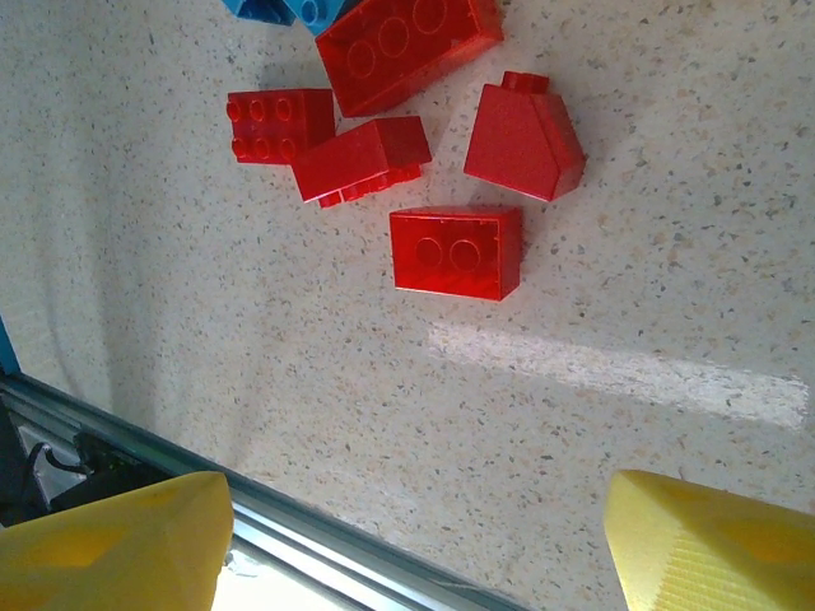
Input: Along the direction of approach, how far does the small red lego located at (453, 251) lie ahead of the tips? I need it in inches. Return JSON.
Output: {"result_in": 4}
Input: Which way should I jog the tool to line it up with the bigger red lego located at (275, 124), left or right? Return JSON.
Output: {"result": "left"}
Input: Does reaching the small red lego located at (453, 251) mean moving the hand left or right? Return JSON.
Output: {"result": "right"}
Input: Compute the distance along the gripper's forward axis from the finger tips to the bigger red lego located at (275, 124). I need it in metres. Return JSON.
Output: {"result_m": 0.17}
